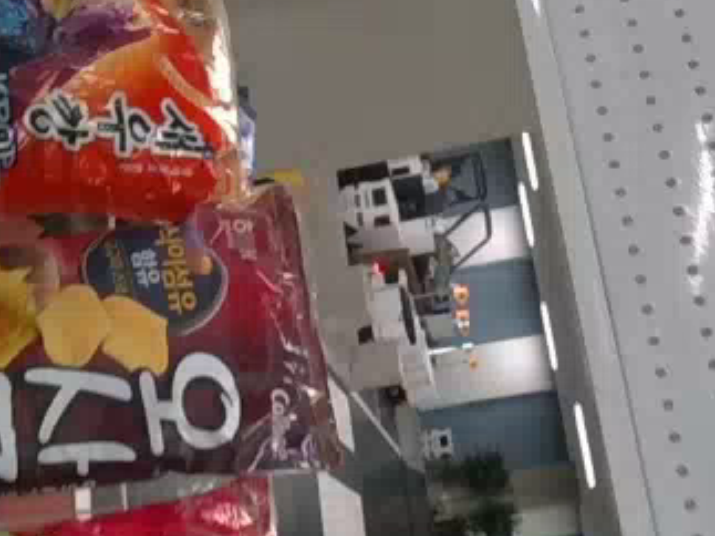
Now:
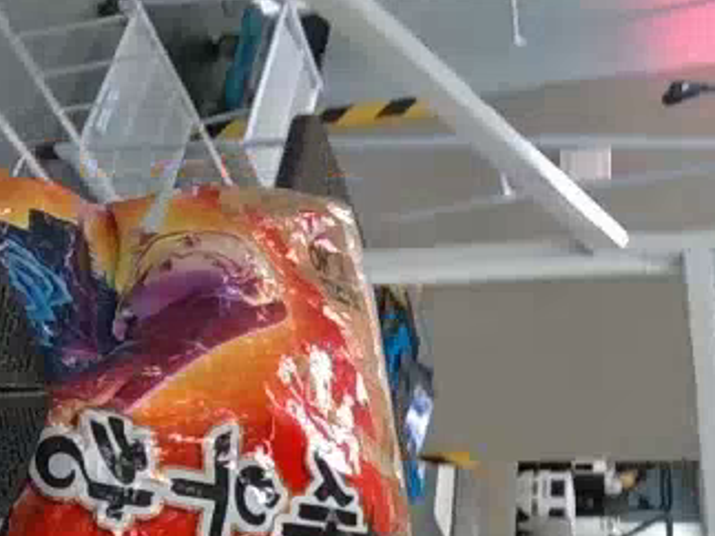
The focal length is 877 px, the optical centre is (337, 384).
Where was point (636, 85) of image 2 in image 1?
out of view
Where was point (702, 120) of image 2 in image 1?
out of view
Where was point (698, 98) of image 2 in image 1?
out of view
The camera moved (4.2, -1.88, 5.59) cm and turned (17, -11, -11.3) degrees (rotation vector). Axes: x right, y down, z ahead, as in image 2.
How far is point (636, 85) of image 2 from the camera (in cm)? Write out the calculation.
Same point in image 1: out of view, so can't triangulate
Depth ≈ 205.6 cm
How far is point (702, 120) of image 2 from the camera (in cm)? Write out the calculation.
Same point in image 1: out of view, so can't triangulate
Depth ≈ 192.9 cm
